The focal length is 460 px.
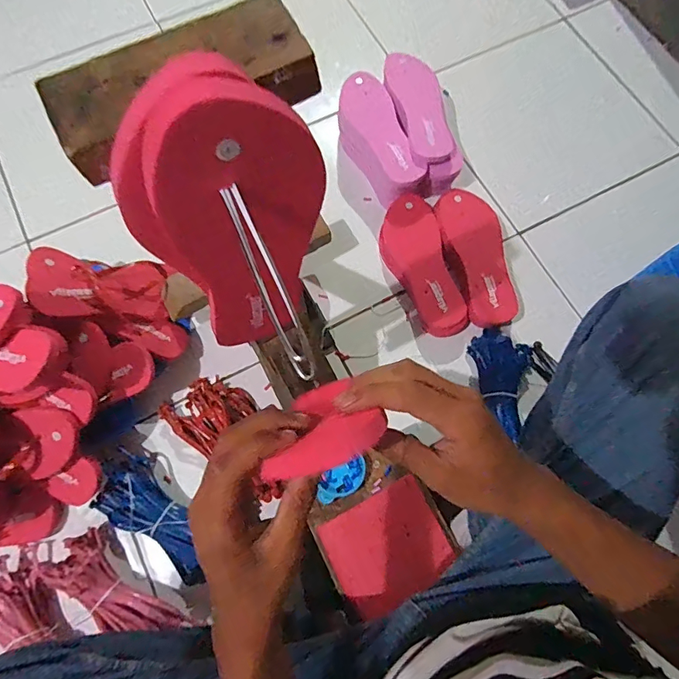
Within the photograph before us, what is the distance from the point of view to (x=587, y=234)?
74.5 centimetres

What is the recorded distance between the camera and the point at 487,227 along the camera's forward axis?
753mm

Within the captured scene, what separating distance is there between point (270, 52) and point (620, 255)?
0.679 meters

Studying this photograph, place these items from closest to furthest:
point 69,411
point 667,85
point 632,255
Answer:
1. point 69,411
2. point 632,255
3. point 667,85

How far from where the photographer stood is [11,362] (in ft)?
1.684

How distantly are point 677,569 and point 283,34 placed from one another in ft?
1.422

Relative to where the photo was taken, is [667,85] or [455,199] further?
[667,85]

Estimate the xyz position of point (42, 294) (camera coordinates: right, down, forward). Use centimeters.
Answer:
(-39.7, -6.0, 61.0)

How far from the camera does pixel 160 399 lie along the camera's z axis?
2.404 feet

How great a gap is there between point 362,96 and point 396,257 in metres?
0.294

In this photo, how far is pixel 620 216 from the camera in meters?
0.700

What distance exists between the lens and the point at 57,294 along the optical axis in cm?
62.1

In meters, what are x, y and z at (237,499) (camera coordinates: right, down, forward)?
(-0.055, 0.087, 0.247)

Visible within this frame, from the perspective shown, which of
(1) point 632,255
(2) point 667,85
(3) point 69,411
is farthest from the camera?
(2) point 667,85

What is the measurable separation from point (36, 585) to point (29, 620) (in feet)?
0.142

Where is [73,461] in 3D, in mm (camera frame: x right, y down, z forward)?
(-357, 164, 613)

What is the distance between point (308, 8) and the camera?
998 millimetres

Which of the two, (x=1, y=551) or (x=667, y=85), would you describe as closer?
(x=1, y=551)

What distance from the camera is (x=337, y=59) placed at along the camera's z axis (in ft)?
3.201

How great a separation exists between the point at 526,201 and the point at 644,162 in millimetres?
232

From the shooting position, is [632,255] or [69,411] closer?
[69,411]

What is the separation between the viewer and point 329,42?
0.983 metres

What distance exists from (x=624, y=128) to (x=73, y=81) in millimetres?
1038
